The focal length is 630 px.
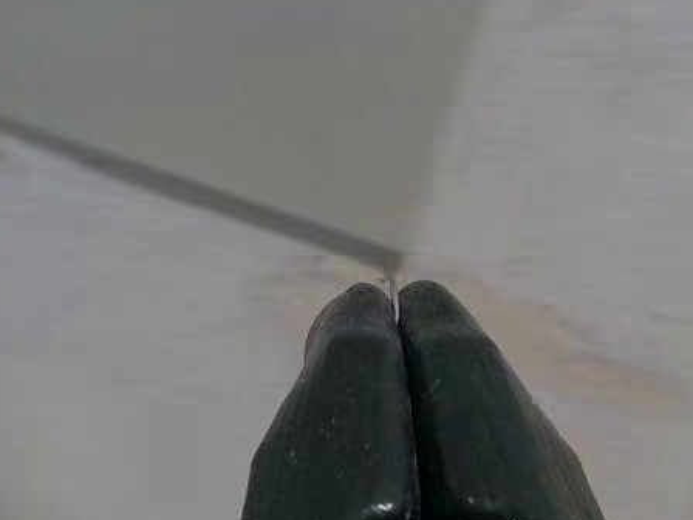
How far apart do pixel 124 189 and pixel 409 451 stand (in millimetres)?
239

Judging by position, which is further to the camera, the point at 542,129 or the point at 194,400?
the point at 194,400

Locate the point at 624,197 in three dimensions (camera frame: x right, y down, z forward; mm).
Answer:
(91, -20, 206)

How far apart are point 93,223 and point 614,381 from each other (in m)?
0.229

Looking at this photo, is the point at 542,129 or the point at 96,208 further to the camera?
the point at 96,208

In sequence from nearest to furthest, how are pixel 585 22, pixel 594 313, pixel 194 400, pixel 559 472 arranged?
pixel 559 472 → pixel 585 22 → pixel 594 313 → pixel 194 400

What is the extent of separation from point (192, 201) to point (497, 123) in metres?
0.128

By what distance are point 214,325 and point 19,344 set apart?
127 mm

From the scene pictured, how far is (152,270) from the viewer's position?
282mm

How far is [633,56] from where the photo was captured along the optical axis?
19.2 cm

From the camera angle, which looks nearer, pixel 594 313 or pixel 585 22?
pixel 585 22

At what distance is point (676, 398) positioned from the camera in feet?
0.730

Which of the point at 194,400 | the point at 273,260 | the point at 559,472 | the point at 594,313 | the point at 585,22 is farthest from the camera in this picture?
the point at 194,400

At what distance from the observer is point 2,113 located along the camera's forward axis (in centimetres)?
28.2

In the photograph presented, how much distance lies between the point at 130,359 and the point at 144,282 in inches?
1.79

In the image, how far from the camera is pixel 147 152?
26.2cm

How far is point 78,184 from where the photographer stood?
11.04 inches

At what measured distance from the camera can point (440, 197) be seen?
0.226 meters

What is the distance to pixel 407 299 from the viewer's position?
9.2cm

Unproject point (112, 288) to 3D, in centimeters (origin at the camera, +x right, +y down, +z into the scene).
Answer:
(-11.1, 1.4, 29.4)

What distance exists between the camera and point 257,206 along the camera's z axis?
0.829ft

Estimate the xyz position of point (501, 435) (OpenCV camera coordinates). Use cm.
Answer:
(1.6, 1.8, 6.2)

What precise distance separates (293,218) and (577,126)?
10.9cm
